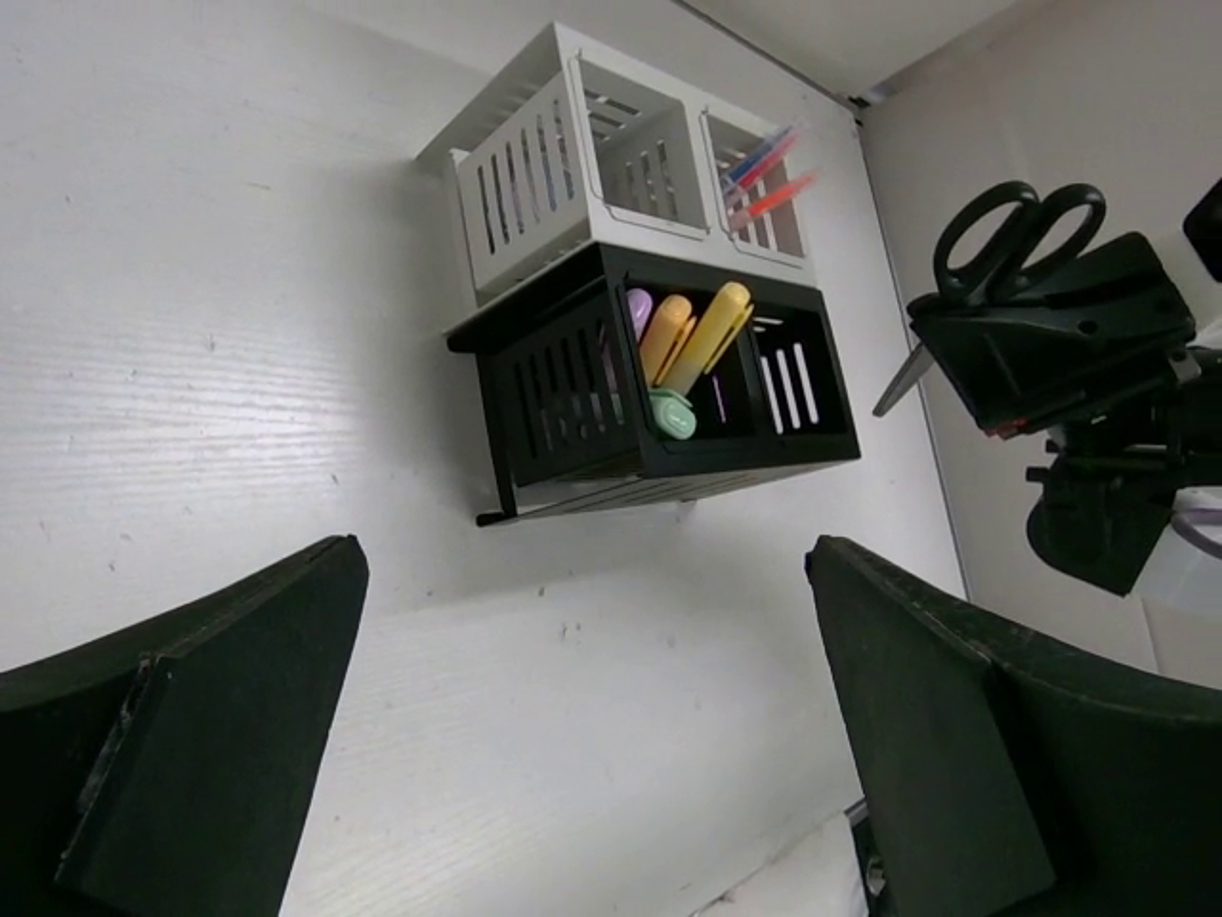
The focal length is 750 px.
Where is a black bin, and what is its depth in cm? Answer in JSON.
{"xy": [562, 381], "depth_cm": 36.1}
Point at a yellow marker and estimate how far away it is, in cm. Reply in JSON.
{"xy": [728, 314], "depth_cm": 35.7}
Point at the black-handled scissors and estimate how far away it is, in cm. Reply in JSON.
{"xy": [999, 276], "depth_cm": 31.8}
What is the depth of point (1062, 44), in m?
0.81
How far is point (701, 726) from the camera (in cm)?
48.8
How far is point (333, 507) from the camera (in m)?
0.35
